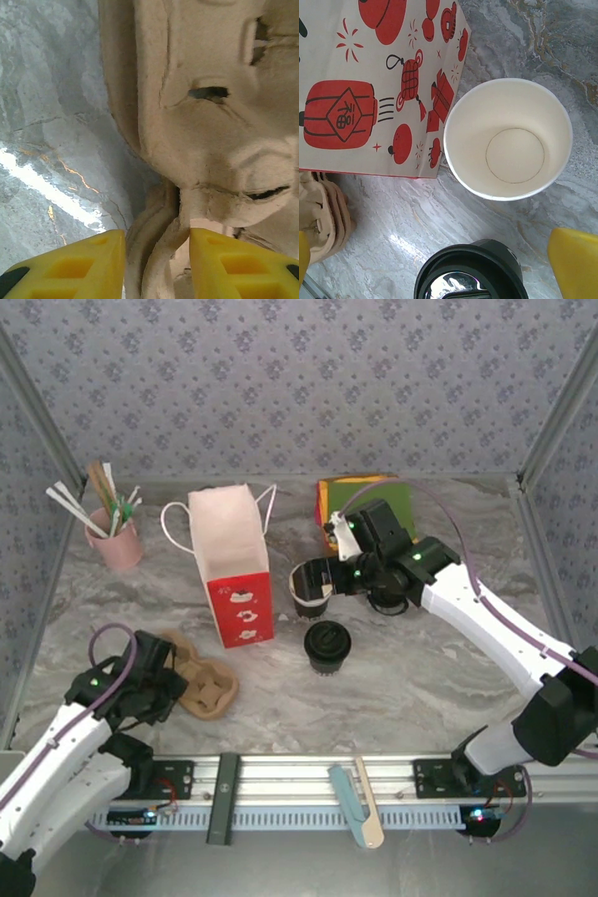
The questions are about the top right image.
Q: Estimate the left/right move needed to align the gripper with the black lid at [472, 274].
A: Right: 1.2 inches.
Q: In the wrist-mounted camera's frame, is an up or a down shift needed to point at the black lid at [472, 274]?
A: Down.
Q: How far away from the viewer does the black lid at [472, 274] sit?
A: 6.7 inches.
